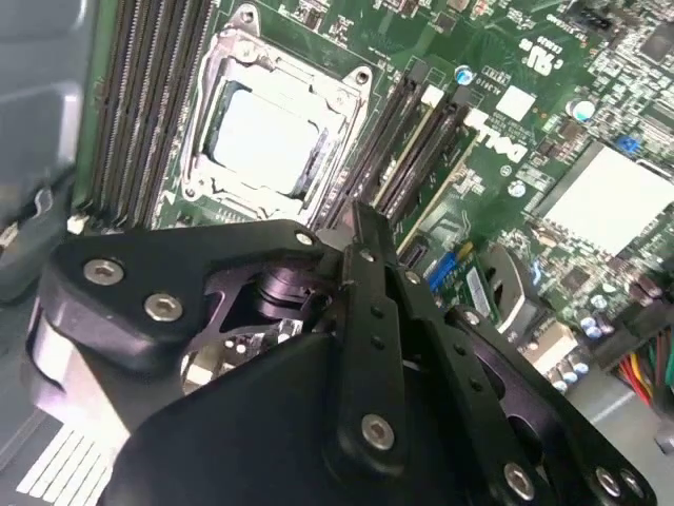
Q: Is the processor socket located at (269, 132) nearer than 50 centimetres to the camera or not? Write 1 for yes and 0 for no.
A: 1
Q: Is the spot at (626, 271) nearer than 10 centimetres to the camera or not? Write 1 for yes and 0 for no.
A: 0
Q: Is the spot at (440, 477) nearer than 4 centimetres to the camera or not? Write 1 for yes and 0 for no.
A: 0
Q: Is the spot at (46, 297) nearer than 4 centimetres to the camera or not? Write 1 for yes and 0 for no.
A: 0
